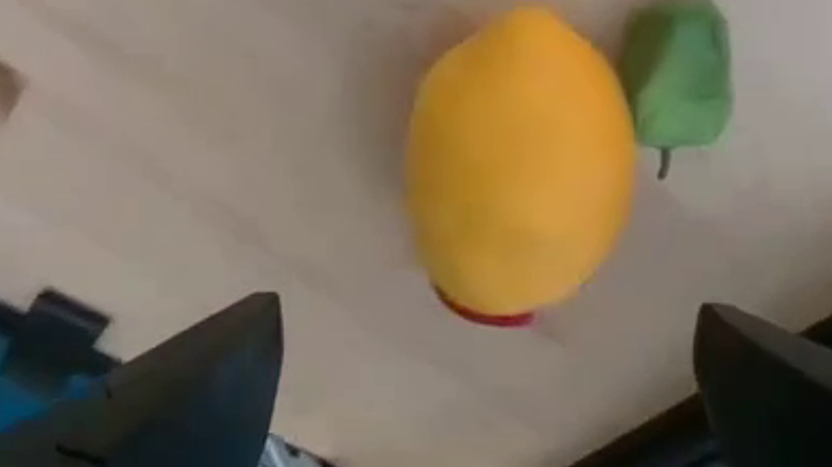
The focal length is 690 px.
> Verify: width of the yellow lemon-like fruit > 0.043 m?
yes
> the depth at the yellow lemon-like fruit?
around 0.150 m
